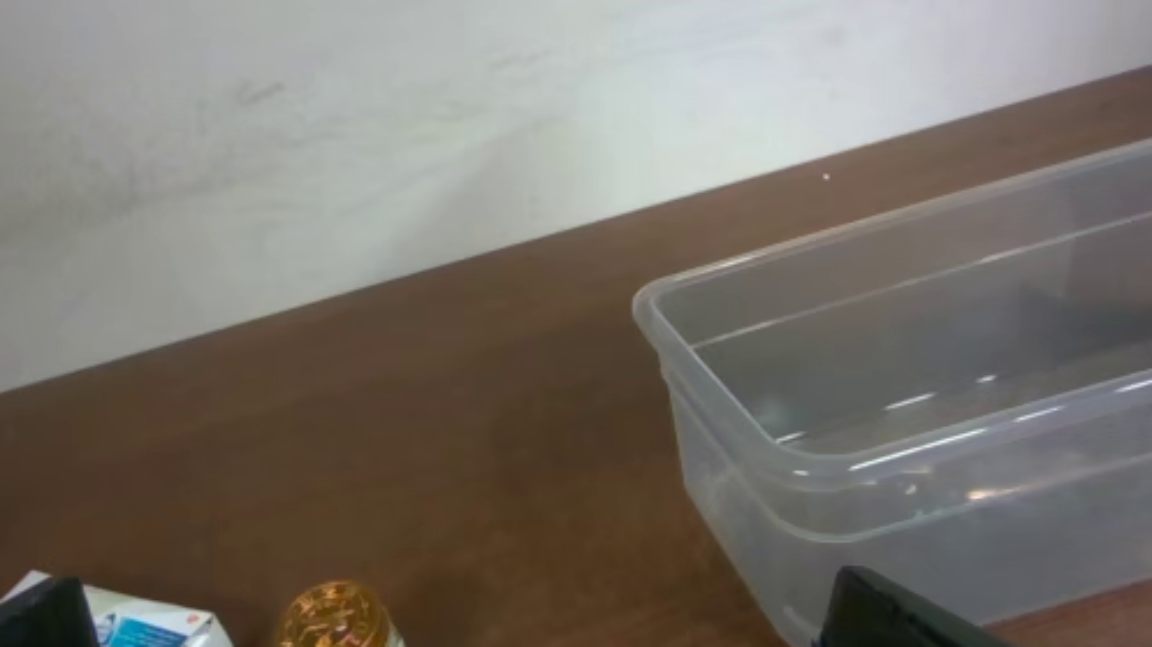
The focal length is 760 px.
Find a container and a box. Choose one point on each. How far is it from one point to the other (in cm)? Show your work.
Container: at (935, 400), depth ≈ 35.5 cm
Box: at (163, 641), depth ≈ 30.2 cm
Offset in the image plane ≈ 35.7 cm
Depth offset = 35.5 − 30.2 = 5.3 cm
Total distance = √(offset in the image plane² + depth offset²) = √(35.7² + 5.3²) = 36.1 cm
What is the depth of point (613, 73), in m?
0.587
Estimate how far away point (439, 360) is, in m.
0.502
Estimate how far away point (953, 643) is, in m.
0.072
